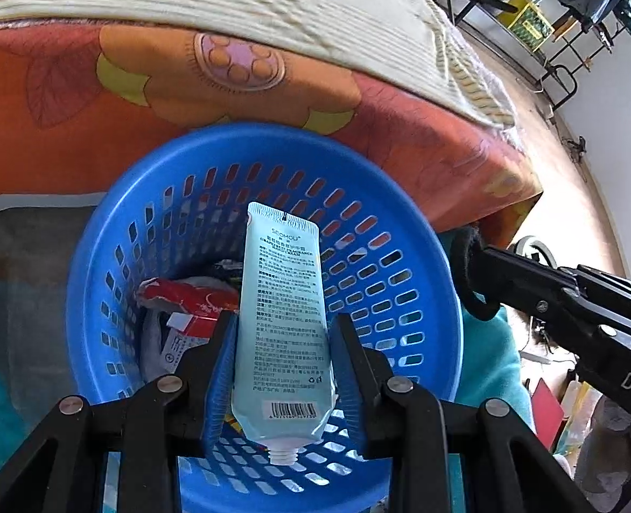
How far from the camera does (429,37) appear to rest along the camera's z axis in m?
0.296

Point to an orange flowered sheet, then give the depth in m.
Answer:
(39, 75), 0.116 m

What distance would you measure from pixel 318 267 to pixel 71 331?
117 millimetres

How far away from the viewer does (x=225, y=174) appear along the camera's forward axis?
9.01 inches

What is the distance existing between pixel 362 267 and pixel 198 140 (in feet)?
0.599

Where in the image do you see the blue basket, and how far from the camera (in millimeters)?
(109, 241), 152 millimeters

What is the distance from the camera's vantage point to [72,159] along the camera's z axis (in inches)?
7.50

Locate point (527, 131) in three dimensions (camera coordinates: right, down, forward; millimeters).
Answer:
(1104, -610, 1360)

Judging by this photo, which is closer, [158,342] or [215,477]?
[215,477]

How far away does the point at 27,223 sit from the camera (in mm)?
309

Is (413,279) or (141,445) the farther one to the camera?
(413,279)

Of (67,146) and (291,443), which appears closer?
(291,443)

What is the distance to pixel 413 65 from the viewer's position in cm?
24.5

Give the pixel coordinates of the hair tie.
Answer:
(461, 253)

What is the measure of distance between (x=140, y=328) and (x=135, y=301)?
0.055 meters

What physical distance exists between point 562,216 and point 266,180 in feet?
5.065

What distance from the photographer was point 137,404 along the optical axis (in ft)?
0.213

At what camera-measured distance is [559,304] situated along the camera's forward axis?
0.338ft

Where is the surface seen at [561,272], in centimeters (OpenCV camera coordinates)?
(11.2, 0.9, 12.1)

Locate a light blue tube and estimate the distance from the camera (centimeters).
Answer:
(283, 323), 11.9 centimeters

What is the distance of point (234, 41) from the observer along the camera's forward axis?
0.508 feet
